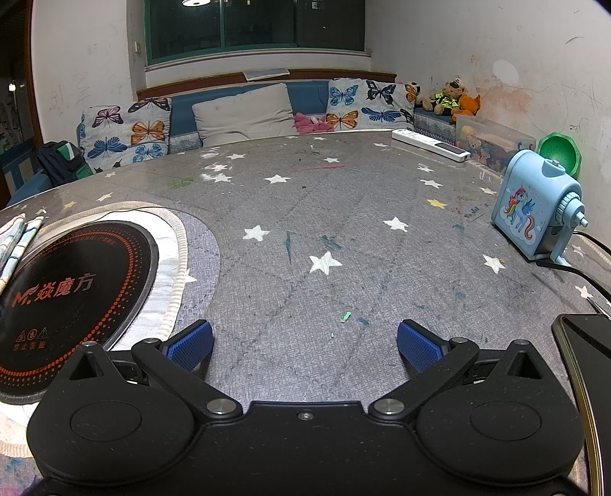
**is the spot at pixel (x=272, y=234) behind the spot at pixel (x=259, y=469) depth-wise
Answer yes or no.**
Yes.

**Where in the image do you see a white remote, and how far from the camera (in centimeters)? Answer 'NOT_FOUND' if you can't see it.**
(x=432, y=144), 44.1 centimeters

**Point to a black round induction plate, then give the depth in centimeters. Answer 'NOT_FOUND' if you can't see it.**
(x=72, y=282), 19.2 centimeters

